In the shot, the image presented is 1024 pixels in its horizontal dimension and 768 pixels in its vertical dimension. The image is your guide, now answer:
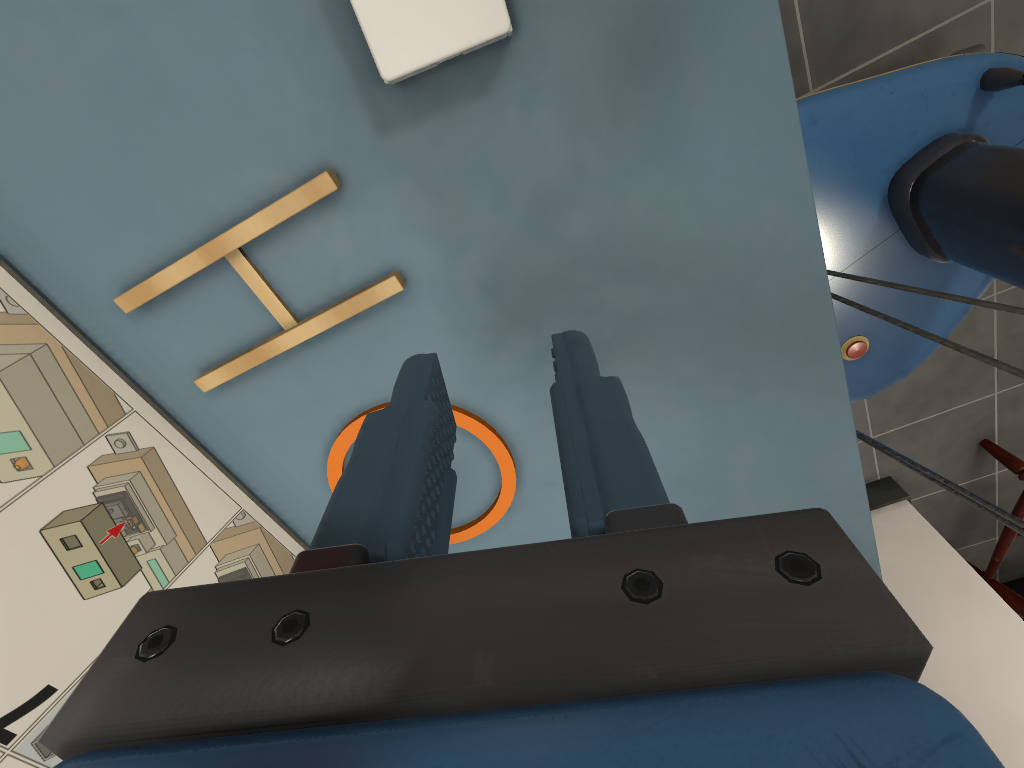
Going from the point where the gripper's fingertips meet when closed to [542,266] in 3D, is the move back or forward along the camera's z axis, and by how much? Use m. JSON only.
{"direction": "forward", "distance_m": 0.082}

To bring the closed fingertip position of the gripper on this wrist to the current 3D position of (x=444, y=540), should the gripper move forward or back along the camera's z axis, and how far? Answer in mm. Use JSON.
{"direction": "back", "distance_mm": 39}

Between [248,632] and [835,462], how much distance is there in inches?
13.03

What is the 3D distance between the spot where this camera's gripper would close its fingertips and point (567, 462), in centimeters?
6.1

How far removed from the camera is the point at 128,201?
0.217 meters

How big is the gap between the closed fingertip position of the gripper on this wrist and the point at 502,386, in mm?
116

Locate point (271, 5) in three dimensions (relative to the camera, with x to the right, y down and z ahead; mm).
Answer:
(-88, -139, 183)

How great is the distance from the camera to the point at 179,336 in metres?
0.251

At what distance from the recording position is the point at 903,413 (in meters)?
1.266

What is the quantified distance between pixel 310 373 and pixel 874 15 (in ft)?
3.629

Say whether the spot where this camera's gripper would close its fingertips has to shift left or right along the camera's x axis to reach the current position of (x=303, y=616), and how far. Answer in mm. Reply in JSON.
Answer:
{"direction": "left", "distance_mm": 23}

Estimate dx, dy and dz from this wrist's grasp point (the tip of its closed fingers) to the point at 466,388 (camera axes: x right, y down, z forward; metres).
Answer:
(-0.021, 0.003, 0.116)

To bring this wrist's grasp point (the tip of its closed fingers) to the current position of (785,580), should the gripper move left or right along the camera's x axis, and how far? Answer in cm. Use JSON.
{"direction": "right", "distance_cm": 3.4}

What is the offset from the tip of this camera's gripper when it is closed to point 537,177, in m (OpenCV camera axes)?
(0.014, -0.089, 0.061)

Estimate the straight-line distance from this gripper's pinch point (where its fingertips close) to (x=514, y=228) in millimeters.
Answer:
101

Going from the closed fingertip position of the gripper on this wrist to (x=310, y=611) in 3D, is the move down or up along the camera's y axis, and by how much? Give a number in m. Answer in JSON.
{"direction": "down", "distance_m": 0.029}

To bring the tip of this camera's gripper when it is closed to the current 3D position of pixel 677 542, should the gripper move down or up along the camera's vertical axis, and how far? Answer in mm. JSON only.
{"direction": "down", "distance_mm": 21}

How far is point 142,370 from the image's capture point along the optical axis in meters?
0.261

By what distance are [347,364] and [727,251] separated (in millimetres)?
196

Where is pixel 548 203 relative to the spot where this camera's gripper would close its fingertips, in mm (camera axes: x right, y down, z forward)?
(19, -80, 67)
